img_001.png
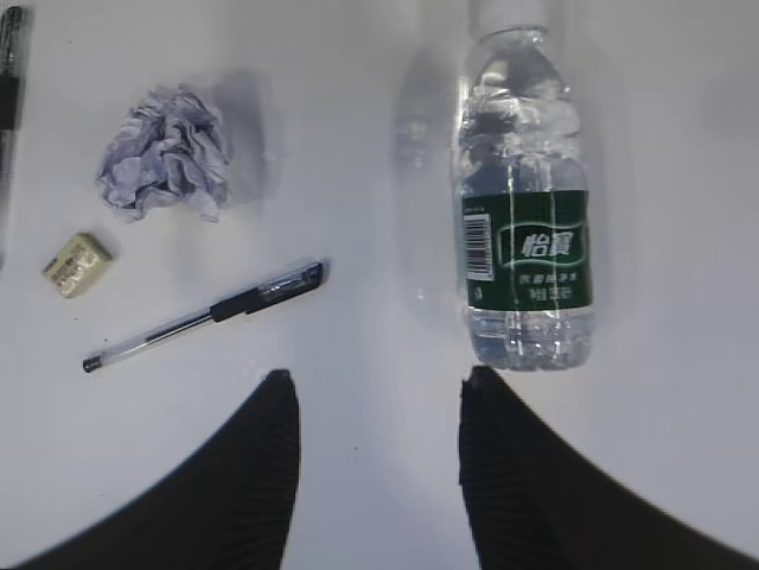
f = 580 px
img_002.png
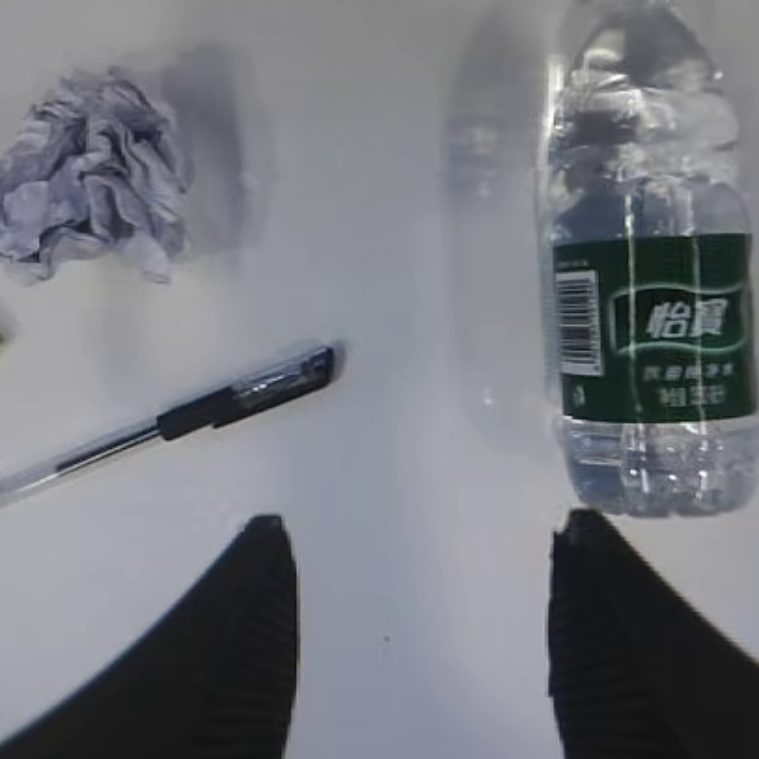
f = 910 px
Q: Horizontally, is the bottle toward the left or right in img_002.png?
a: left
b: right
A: b
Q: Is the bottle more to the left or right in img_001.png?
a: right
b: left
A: a
